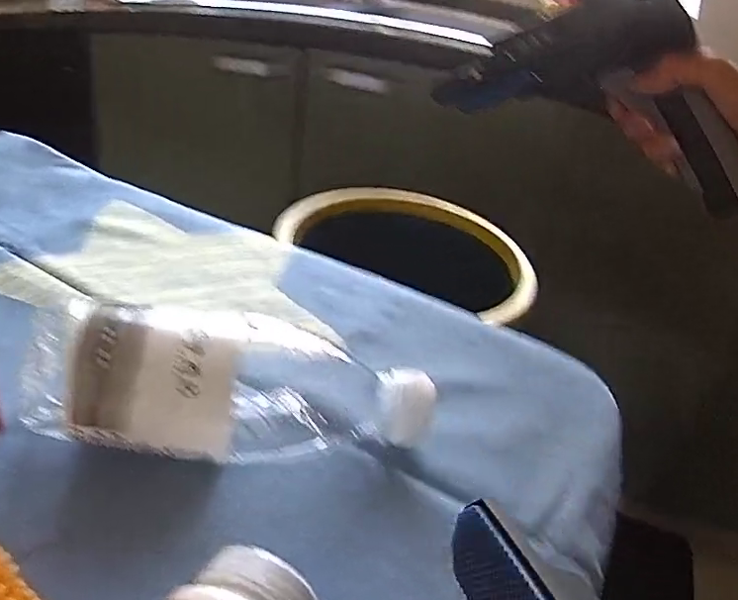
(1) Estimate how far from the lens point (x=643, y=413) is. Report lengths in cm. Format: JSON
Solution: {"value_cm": 99.7}
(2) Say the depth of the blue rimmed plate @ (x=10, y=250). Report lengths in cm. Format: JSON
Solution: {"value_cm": null}
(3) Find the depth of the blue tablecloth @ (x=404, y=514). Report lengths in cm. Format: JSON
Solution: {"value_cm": 24.9}
